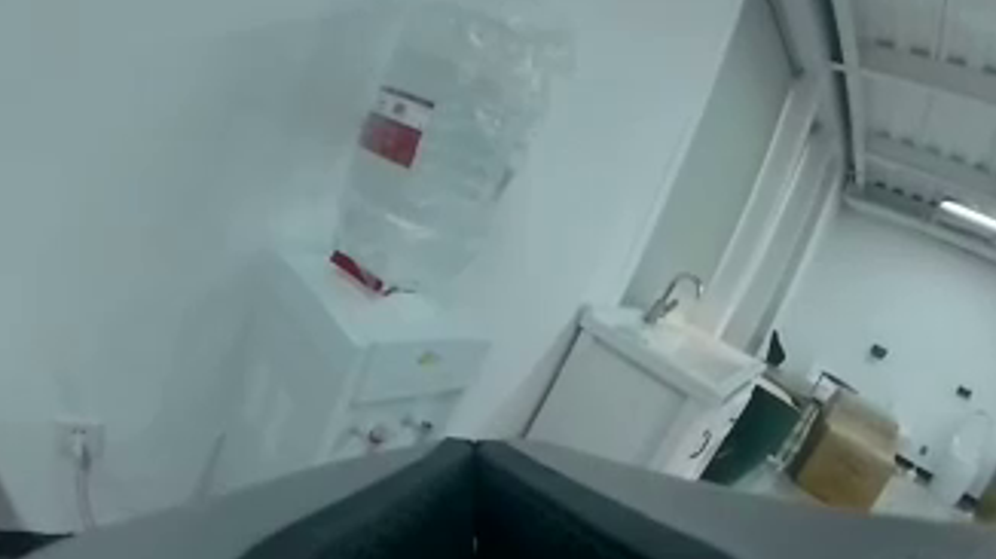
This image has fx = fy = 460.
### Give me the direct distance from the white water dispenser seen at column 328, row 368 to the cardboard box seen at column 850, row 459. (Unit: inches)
145.1 inches

